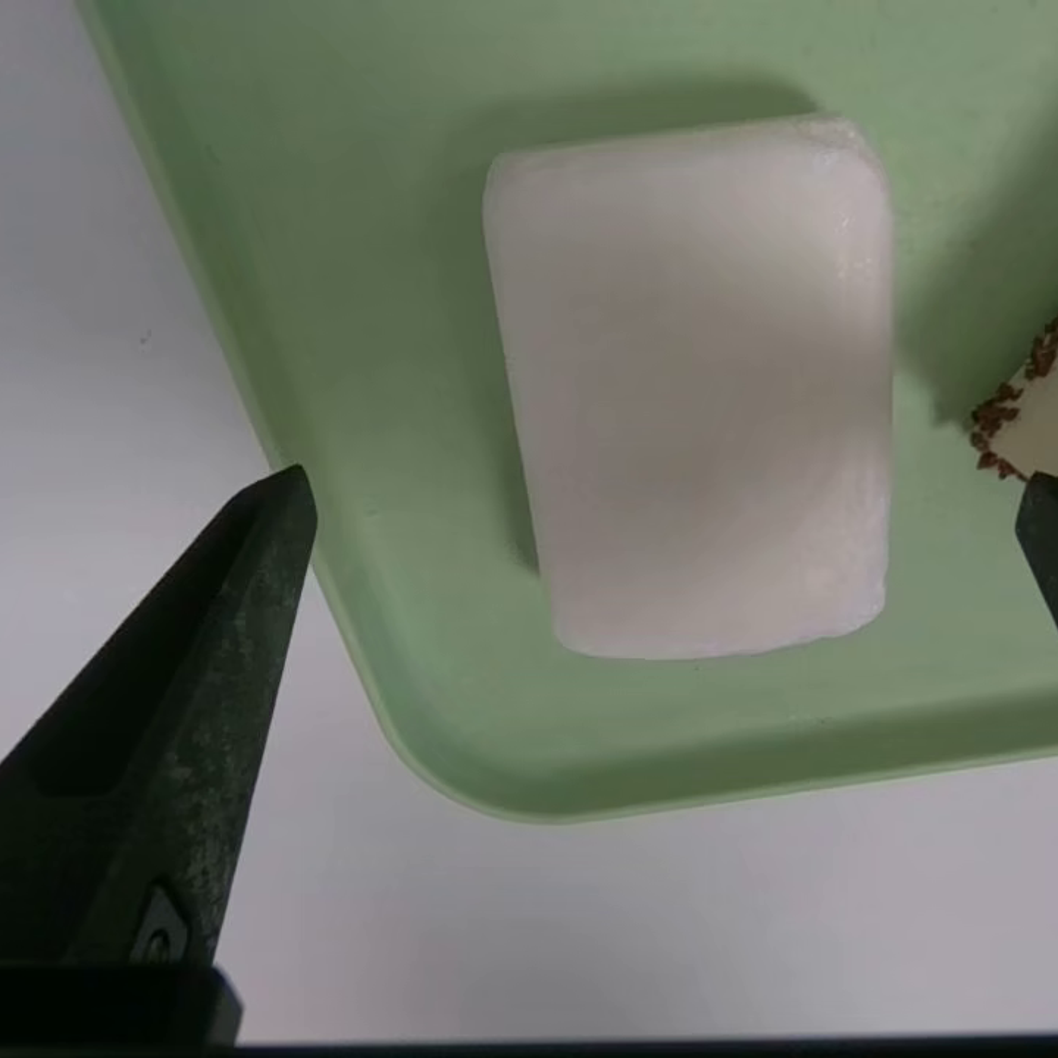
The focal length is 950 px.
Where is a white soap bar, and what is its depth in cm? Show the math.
Location: (692, 388)
Opposite edges: (675, 131), (746, 654)
Size in pixels = √((746 - 675)² + (654 - 131)²) = 528 px
Real size ≈ 8.4 cm
Distance = focal length × real size / size in pixels = 950 × 8.4 / 528 = 15.1 cm
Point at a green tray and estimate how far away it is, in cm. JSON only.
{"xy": [365, 438], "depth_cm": 17.9}
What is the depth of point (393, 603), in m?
0.19
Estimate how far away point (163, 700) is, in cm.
8.3
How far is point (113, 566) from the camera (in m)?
0.20
